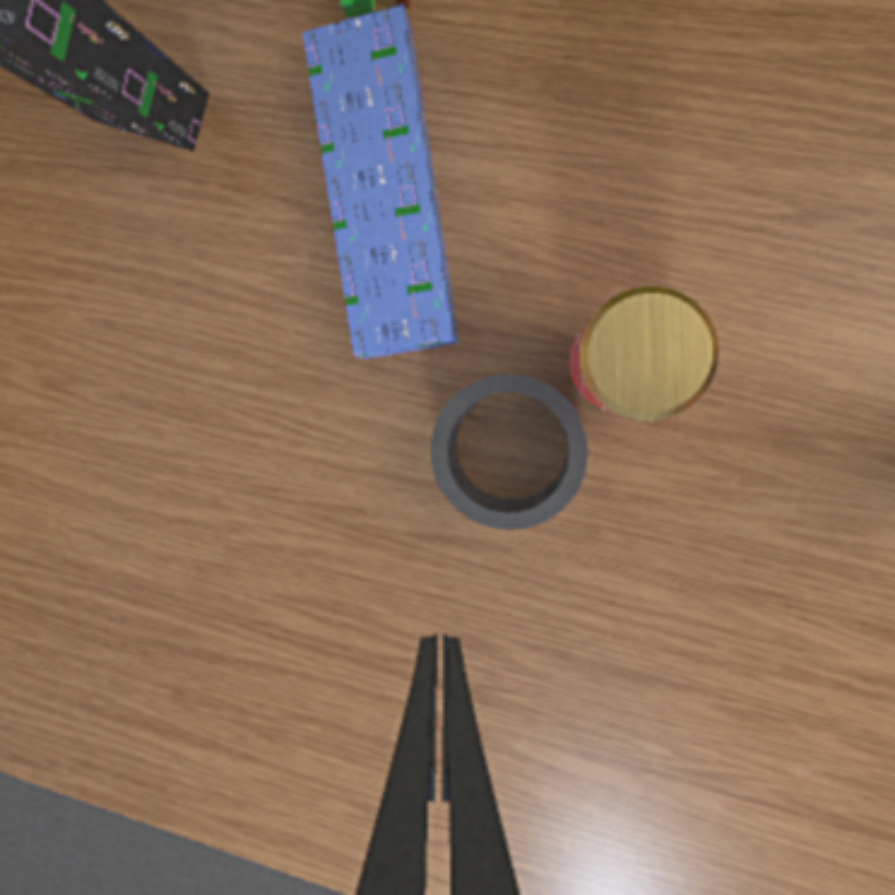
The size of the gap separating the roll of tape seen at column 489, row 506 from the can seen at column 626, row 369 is 1.0 cm.
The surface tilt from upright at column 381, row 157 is 90°.
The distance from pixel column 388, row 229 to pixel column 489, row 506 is 19.2 cm.
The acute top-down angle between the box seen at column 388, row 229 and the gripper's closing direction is 81°.
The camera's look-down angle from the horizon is 80°.
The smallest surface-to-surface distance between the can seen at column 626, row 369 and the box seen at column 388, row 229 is 7.6 cm.
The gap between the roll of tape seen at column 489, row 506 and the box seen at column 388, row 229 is 3.1 cm.
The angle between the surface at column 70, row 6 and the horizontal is 90°.
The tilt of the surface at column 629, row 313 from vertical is 89°.
